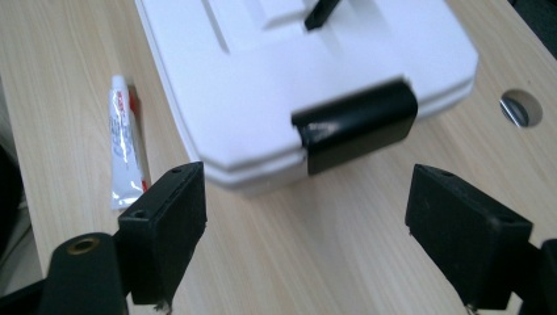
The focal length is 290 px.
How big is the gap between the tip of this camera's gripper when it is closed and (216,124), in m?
0.055

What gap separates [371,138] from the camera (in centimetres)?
15.8

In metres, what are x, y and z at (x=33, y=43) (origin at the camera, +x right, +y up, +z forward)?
(-0.272, 0.126, 0.315)

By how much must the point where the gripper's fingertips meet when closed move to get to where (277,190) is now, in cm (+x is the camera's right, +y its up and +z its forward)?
(-0.9, -2.7, 17.1)

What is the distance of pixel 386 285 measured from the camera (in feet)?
0.866

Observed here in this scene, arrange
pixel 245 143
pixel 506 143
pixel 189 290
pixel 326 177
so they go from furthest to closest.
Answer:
1. pixel 506 143
2. pixel 326 177
3. pixel 189 290
4. pixel 245 143

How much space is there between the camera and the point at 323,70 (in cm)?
15.6

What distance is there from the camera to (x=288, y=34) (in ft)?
0.546

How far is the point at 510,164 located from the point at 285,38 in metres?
0.296

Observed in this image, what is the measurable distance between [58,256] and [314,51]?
14.4 cm

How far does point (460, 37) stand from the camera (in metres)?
0.167

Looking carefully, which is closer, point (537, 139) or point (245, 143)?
point (245, 143)

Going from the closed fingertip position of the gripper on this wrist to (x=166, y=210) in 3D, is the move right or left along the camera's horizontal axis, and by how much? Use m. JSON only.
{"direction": "left", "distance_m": 0.036}

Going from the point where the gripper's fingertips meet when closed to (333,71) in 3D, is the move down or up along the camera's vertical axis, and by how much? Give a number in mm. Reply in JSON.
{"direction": "up", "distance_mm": 54}

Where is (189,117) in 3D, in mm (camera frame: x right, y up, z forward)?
(-44, 20, 143)

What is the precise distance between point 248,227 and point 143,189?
0.343 feet

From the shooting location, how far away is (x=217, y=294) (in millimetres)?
252

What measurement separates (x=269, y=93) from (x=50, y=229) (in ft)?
0.826

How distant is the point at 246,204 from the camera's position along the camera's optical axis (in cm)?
27.8

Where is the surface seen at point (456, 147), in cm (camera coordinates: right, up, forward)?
(19.4, 1.0, 30.9)

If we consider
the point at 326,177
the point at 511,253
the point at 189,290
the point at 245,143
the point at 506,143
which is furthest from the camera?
the point at 506,143

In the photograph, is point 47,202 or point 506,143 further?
point 506,143

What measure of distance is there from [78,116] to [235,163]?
0.246m

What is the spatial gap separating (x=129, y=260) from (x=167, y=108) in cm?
26.2

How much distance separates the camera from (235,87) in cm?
15.0

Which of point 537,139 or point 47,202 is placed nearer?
point 47,202

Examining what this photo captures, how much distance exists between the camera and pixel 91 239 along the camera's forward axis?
0.208 feet
